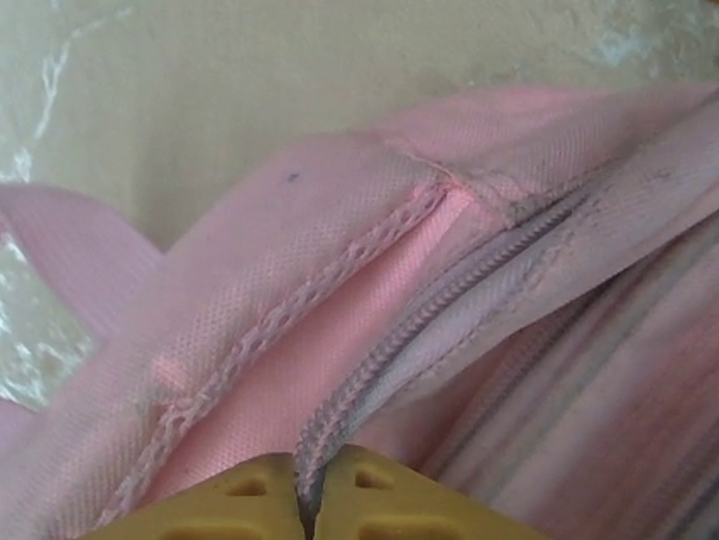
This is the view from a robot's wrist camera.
Can you measure the spot at x=547, y=520 to the spot at x=405, y=82? I need it in m. Tell me briefly.
Answer:
Roughly 0.156 metres in a straight line.
Tell me the distance between the spot at x=525, y=530 and the spot at x=466, y=236. I need it in m. Tell me briefly.
Answer:
Best guess: 0.045 metres.
which is deeper the spot at x=391, y=36 or the spot at x=547, y=520
Tell me briefly.
Answer:
The spot at x=391, y=36, I'd say.
Camera-to-spot at x=466, y=236 range? I need it in m. Answer in a sentence.
Answer:
The depth is 0.102 metres.
Need depth of the spot at x=405, y=82 from the camera. I need it in m. Answer in a sentence.
Answer:
The camera is 0.240 metres from the spot at x=405, y=82.
Tell me the distance between the camera and the spot at x=714, y=71. I need it in m. Tell me briefly.
Answer:
Roughly 0.259 metres.
